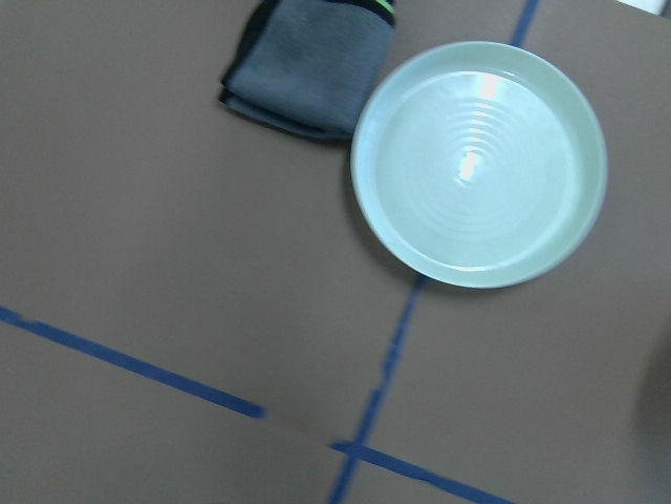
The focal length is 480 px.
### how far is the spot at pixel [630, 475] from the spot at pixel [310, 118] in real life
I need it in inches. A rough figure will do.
~15 inches.

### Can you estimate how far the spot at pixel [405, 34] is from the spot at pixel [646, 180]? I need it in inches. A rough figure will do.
~9 inches.

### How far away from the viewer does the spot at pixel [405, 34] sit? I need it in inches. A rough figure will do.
~16 inches.

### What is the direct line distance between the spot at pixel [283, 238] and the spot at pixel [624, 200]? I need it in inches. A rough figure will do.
~11 inches.

